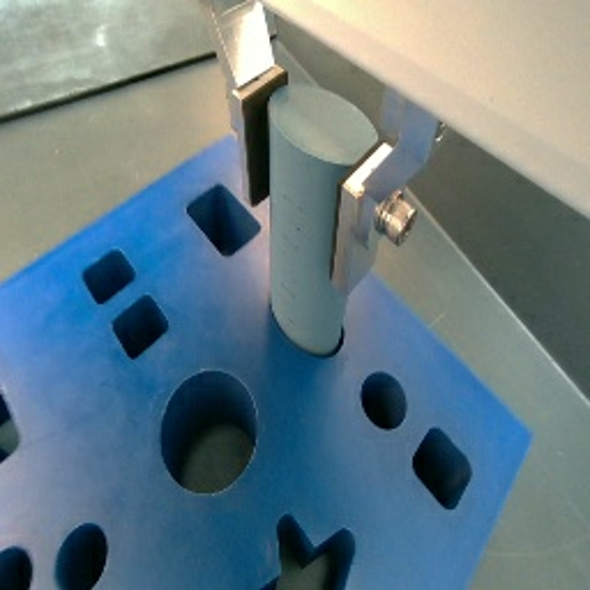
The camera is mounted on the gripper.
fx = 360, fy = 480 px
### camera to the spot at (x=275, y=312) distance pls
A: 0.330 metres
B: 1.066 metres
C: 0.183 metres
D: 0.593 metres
C

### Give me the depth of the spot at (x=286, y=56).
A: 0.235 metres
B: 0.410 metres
B

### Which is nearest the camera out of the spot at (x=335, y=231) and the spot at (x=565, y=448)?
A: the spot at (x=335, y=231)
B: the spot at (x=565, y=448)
A

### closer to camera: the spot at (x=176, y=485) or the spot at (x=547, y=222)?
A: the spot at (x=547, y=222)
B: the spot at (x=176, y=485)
B

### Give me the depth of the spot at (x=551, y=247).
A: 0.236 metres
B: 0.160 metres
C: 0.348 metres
A

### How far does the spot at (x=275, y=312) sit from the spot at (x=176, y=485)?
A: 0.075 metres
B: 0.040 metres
A

